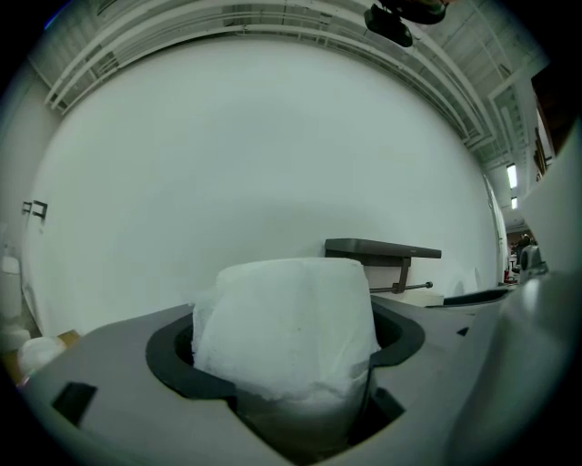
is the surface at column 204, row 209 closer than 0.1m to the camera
no
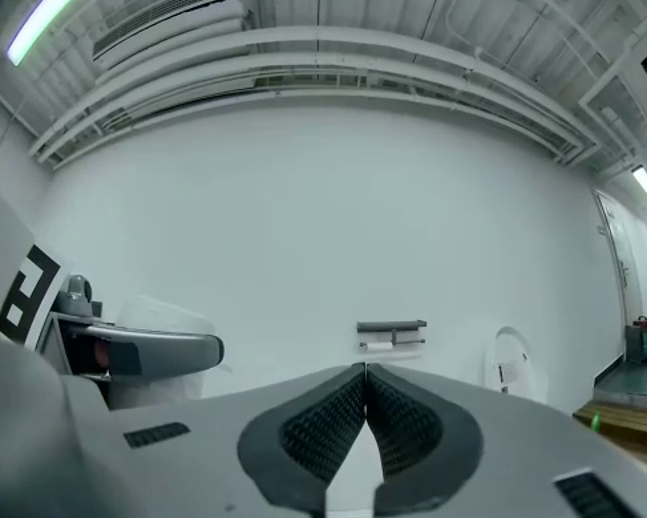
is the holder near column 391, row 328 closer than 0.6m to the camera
no
